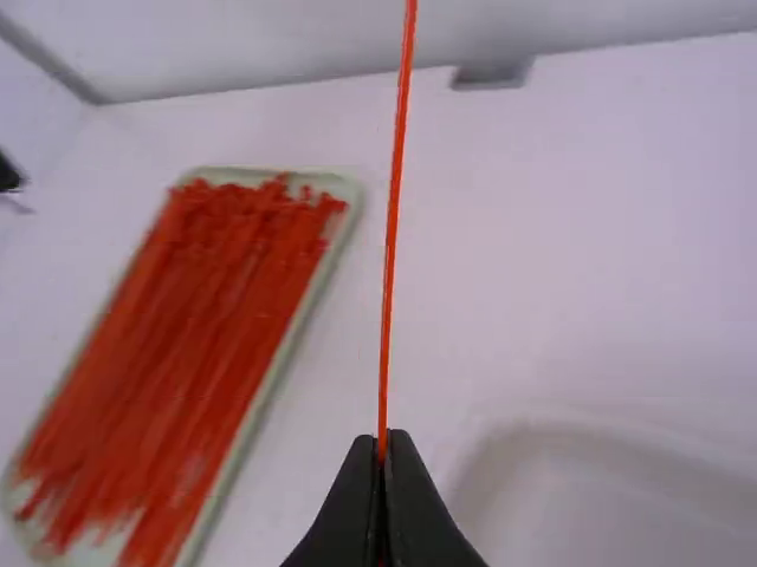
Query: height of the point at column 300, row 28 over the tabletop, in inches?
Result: It's 1.9 inches up.
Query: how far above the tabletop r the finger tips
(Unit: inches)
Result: The drop is 6.5 inches.
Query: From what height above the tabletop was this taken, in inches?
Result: The camera is at 10.0 inches.
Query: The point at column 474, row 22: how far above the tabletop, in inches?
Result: Its height is 1.0 inches.
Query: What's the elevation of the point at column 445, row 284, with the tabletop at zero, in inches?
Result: It's 0.0 inches up.
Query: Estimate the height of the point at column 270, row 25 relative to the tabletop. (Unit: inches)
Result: It's 2.3 inches up.
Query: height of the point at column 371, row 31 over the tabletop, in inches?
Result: It's 1.2 inches up.
